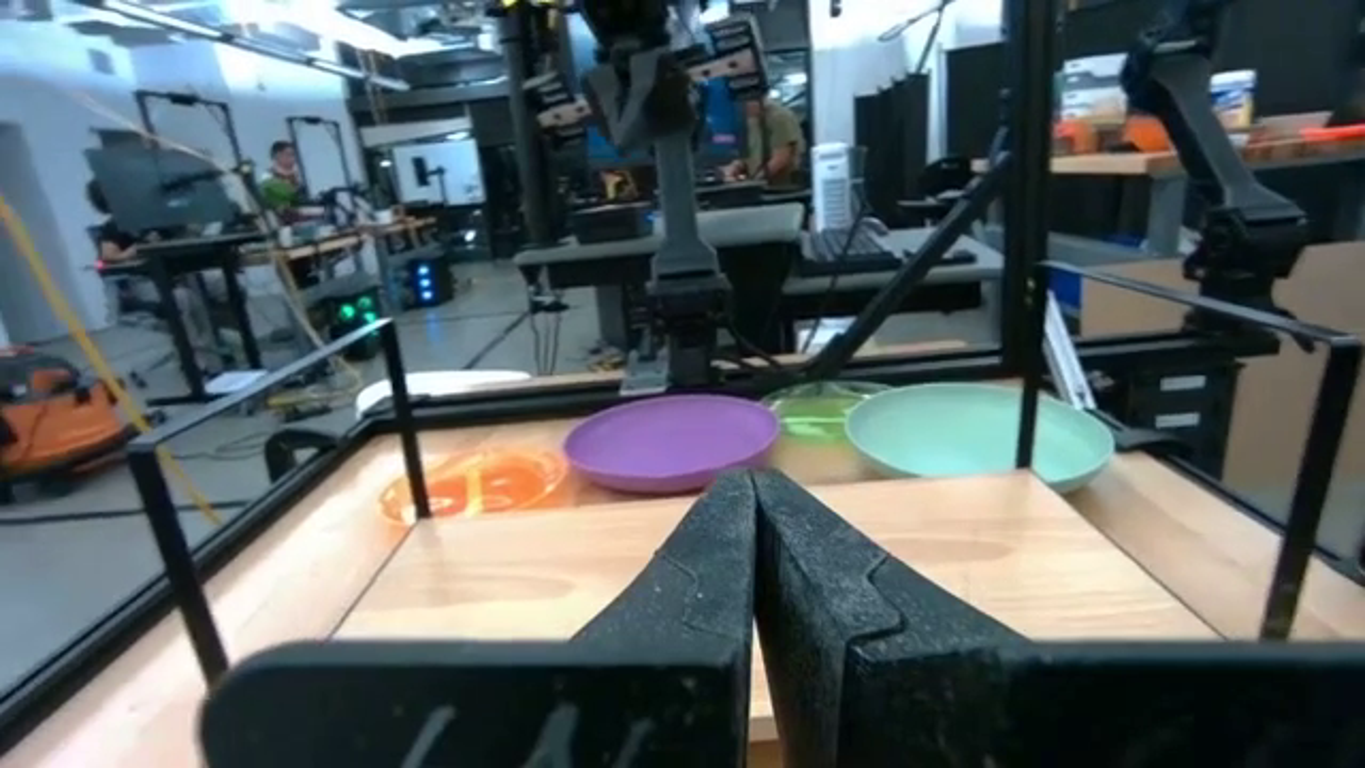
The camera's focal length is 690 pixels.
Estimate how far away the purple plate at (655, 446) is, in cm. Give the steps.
True size ≈ 18.8 cm
Opposite edges: (568, 459), (780, 429)
Apparent size = sqrt((780 - 568)^2 + (459 - 429)^2) = 214 px
Depth = focal length * true size / apparent size = 690 * 18.8 / 214 = 60.6 cm
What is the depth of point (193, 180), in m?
3.71
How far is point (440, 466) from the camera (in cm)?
65.1
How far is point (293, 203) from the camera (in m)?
4.18
